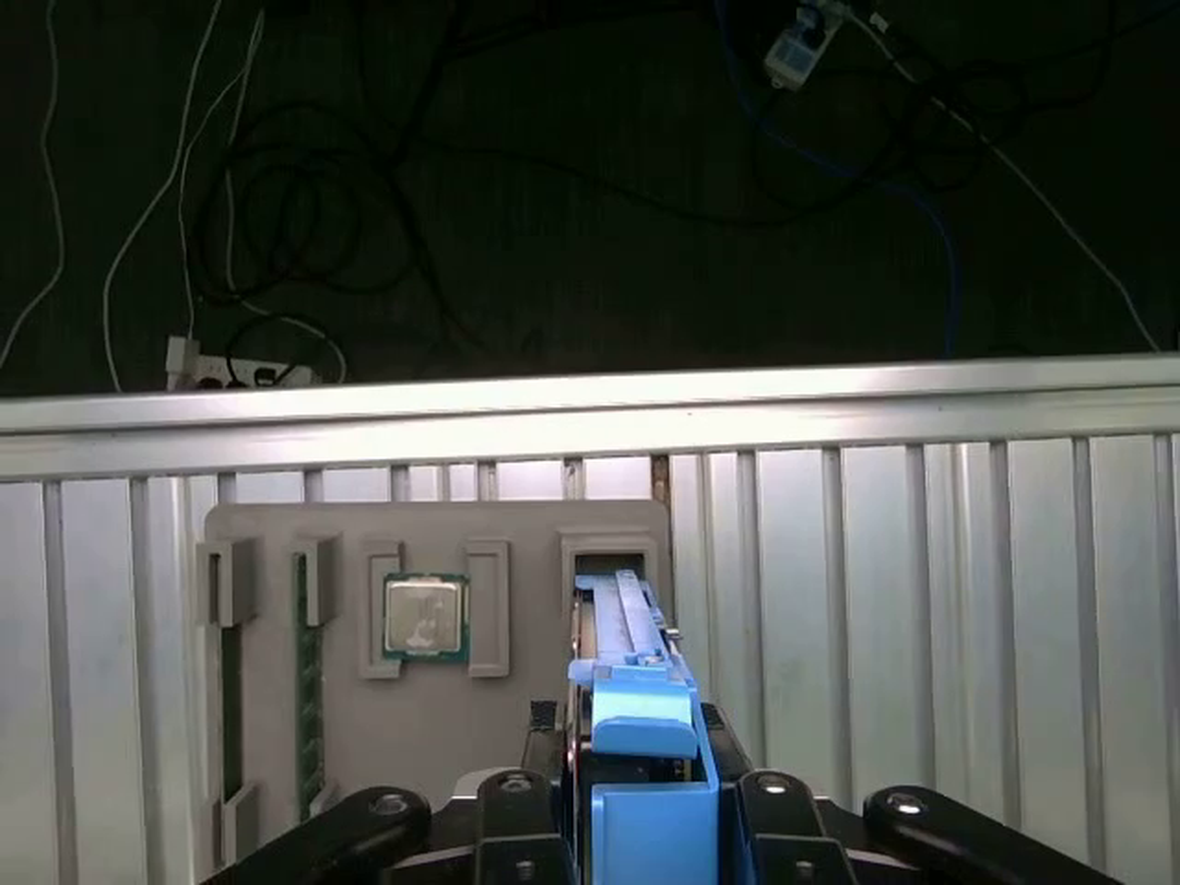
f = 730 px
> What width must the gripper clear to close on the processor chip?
~3.4 centimetres.
